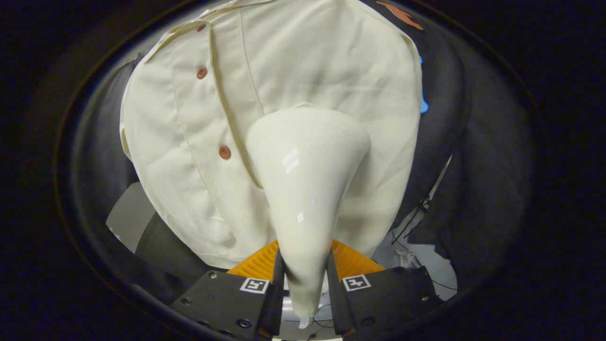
Tell me the distance between the camera and the glossy white garment steamer near (307, 175). Use inches. 4.2 inches.
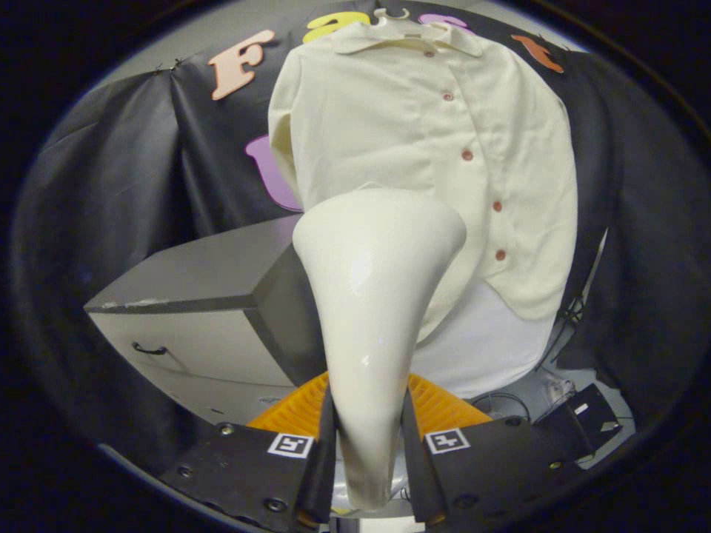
Tell me the distance between the camera and the shirt near (432, 163). Use inches. 9.0 inches.
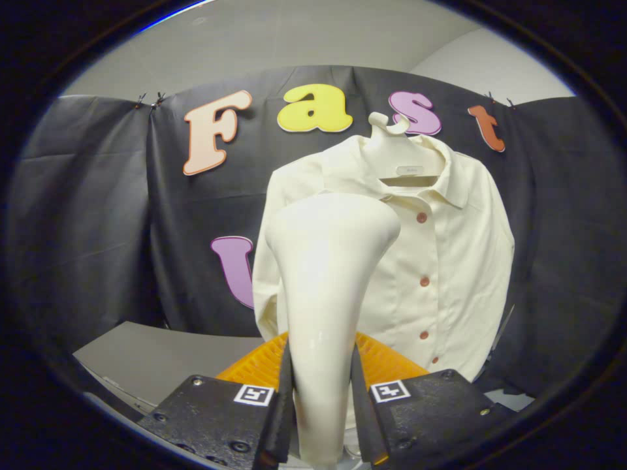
Tell me the distance between the camera and the spot at pixel (400, 296). Use inches. 9.8 inches.
